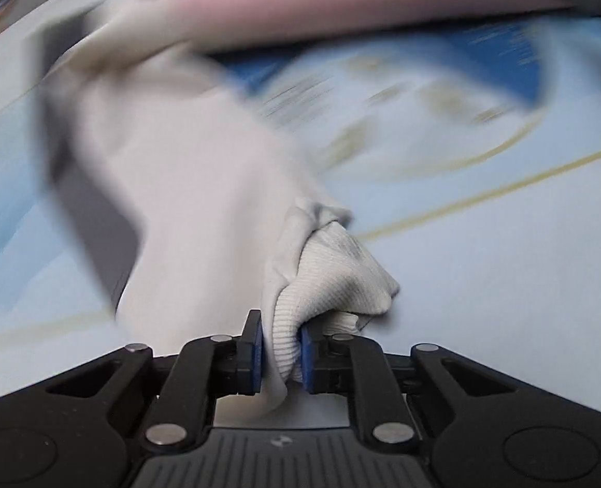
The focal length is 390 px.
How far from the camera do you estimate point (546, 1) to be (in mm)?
190

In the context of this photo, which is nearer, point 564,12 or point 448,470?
point 448,470

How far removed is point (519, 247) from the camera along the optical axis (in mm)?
158

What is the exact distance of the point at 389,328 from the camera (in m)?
0.156

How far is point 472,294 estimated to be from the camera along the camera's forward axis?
0.155m

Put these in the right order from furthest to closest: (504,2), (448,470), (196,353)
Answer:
(504,2) > (196,353) > (448,470)

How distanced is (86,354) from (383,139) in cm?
19.3

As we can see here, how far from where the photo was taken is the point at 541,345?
138 mm

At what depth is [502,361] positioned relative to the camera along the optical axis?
5.53 inches

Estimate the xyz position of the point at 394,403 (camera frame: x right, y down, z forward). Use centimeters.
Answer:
(1.9, 3.2, 7.1)

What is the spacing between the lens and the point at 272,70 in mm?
226

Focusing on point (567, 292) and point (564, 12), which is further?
point (564, 12)

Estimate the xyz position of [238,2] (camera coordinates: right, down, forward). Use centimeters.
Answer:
(-3.6, -14.5, 19.8)

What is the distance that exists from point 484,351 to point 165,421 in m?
0.130

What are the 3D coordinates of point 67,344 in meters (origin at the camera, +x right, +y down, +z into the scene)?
(-0.128, 0.058, 0.182)

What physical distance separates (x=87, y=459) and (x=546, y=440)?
0.078m

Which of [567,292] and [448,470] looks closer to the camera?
[448,470]

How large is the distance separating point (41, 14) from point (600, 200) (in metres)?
0.772

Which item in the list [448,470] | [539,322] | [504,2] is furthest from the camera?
[504,2]

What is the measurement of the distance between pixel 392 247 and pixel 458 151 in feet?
0.204

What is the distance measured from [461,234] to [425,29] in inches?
5.70

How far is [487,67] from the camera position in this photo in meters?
0.195

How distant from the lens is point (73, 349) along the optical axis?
0.180 meters
